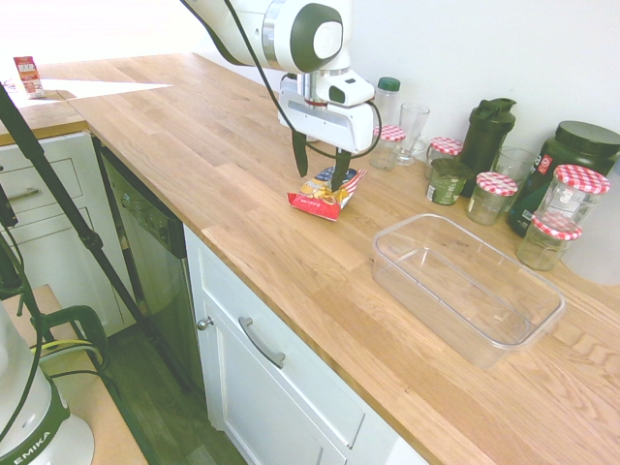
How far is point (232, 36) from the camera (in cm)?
51.6
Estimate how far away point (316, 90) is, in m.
0.593
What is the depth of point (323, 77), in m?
0.581
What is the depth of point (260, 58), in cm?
52.1
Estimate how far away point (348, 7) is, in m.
0.538
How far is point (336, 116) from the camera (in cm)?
61.9
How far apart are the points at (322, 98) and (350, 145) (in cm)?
8.8
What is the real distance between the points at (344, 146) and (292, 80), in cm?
16.2
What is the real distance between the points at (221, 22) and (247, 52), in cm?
4.9
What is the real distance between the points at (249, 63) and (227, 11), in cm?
7.1
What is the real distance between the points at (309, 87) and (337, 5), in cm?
12.1
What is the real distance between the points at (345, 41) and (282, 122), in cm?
20.1
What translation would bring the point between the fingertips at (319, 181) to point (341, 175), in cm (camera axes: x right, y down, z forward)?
4.0, -0.4, -4.8
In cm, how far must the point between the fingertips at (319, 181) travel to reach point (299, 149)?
7.3
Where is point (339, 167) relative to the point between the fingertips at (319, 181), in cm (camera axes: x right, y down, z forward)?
3.5, -1.6, -7.2
